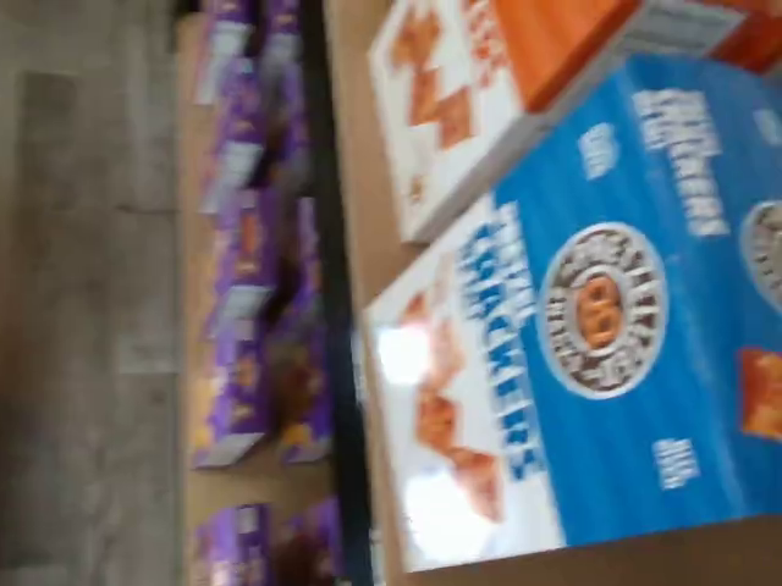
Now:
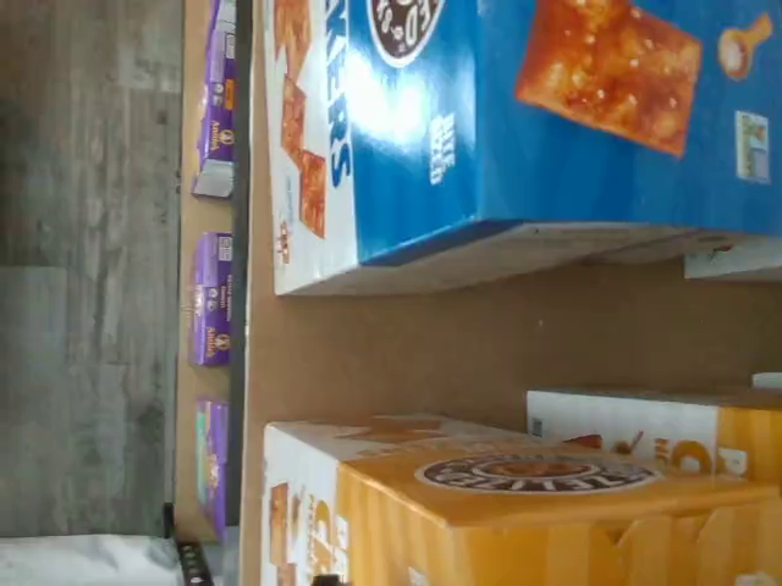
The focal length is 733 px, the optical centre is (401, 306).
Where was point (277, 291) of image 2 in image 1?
[408, 568]
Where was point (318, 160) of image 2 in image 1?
[483, 457]
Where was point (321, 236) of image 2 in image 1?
[497, 521]
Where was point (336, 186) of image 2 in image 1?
[518, 480]
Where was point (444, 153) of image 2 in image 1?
[678, 467]
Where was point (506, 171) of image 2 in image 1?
[749, 481]
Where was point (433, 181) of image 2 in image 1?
[666, 486]
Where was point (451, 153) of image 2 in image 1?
[691, 467]
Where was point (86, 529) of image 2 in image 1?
out of view
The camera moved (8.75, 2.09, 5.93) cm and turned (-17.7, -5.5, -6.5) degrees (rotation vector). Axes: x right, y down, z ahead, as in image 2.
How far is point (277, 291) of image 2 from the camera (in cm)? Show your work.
In image 1: (408, 568)
Lens distortion: small
With the camera's turn undone = (408, 568) rotated by (17.7, 5.5, 6.5) degrees = (461, 335)
Parallax in x = 461 − 277 = 184 px
Pixels from centre = 461 − 401 = 60 px
Depth = (focal length × move right − pixels from centre × move ahead) ÷ parallax = (733 × 8.75 − 60 × 5.93) ÷ 184 = (6413.75 − 355.8) ÷ 184 = 6057.95 ÷ 184 = 32.9 cm
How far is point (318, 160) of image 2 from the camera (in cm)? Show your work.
In image 1: (483, 457)
Lens distortion: small
With the camera's turn undone = (483, 457) rotated by (17.7, 5.5, 6.5) degrees = (549, 241)
Parallax in x = 549 − 318 = 231 px
Pixels from centre = 549 − 401 = 148 px
Depth = (focal length × move right − pixels from centre × move ahead) ÷ parallax = (733 × 8.75 − 148 × 5.93) ÷ 231 = (6413.75 − 877.64) ÷ 231 = 5536.11 ÷ 231 = 24.0 cm
